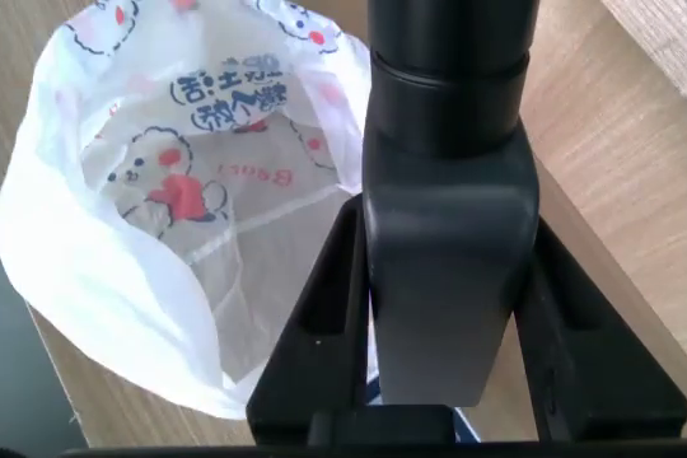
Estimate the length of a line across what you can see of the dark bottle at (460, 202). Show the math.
Physical span ~ 3.3 cm
Endpoints: (364, 202), (537, 202)
Span in the image = 537 - 364 = 173 px
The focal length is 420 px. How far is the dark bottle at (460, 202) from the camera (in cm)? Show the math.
Depth = focal length * physical span / span in the image = 420 * 3.3 / 173 = 8.0 cm
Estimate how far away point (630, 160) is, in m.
0.395
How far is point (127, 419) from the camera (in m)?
0.273
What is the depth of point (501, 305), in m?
0.097
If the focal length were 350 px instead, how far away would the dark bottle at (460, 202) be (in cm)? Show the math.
Depth = focal length * physical span / span in the image = 350 * 3.3 / 173 = 6.7 cm
